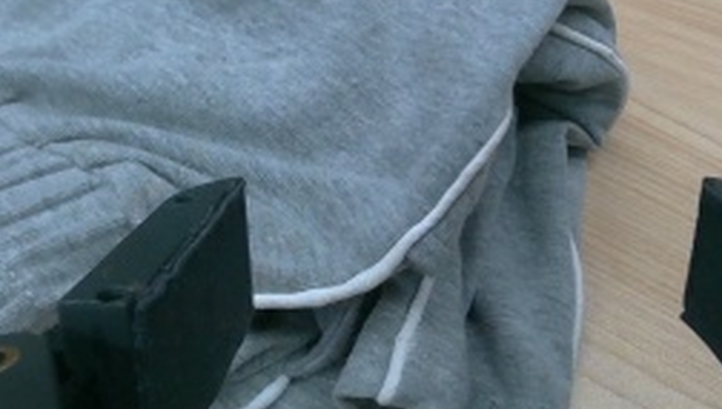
The range from the camera to the spot at pixel [477, 24] is 0.138 m.
Between the spot at pixel [93, 153] and the spot at pixel [663, 210], the one that lies farther from the camera is the spot at pixel [663, 210].
From the lens, the spot at pixel [637, 293] is about 0.168 m away.
Seen from the camera, the spot at pixel [164, 58] lies at a depth of 0.160 m.
By my estimate, the spot at pixel [70, 347] is 0.066 m from the camera.
The camera depth at the spot at pixel [270, 132] is 0.146 m.
